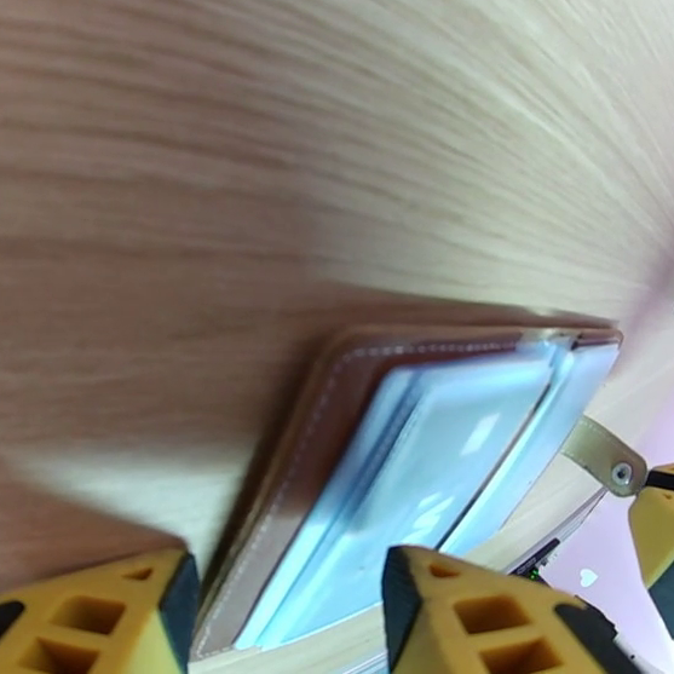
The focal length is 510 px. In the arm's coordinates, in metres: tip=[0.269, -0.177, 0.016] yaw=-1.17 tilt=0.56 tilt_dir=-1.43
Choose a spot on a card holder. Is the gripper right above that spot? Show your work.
Card holder: at (396, 470)
Where the gripper would land: (284, 556)
Error right in the image ≈ 0.021 m
Error up in the image ≈ 0.017 m
Image right, in the arm's axes = (cos(yaw), sin(yaw)) = (cos(-1.17), sin(-1.17)) = (0.390, -0.921)
Image up, in the arm's axes = (-sin(yaw), cos(yaw)) = (0.921, 0.390)
Move = error right · image right + error up · image up = 0.021 · (0.390, -0.921) + 0.017 · (0.921, 0.390) = (0.024, -0.013) m
Goal = tip + move = (0.269, -0.177) + (0.024, -0.013) = (0.293, -0.190) m
Distance to move = √(0.024² + (-0.013)²) = 0.027 m
Lined up (within 0.02 m)? 0.027 ≥ 0.02, so no
